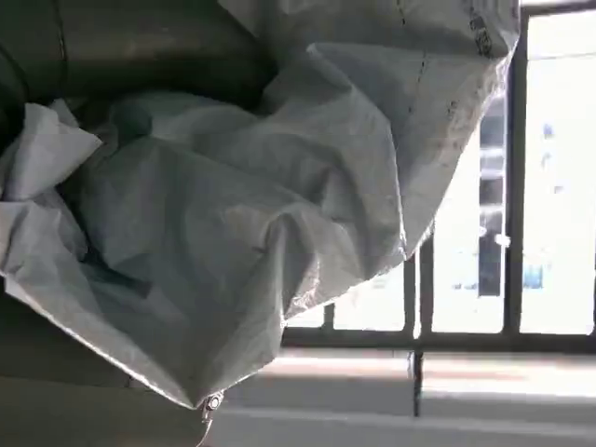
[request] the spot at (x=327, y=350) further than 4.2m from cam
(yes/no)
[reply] No.
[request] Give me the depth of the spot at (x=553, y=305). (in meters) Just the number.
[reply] 2.62
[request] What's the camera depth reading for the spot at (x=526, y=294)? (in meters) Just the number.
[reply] 2.63
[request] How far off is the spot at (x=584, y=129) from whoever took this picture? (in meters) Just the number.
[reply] 2.57
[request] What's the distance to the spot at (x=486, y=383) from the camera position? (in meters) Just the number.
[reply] 2.69
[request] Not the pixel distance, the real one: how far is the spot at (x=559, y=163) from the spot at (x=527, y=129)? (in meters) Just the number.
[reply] 0.28
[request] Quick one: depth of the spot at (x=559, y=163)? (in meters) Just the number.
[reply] 2.59
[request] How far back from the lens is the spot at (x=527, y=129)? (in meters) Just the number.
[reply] 2.61
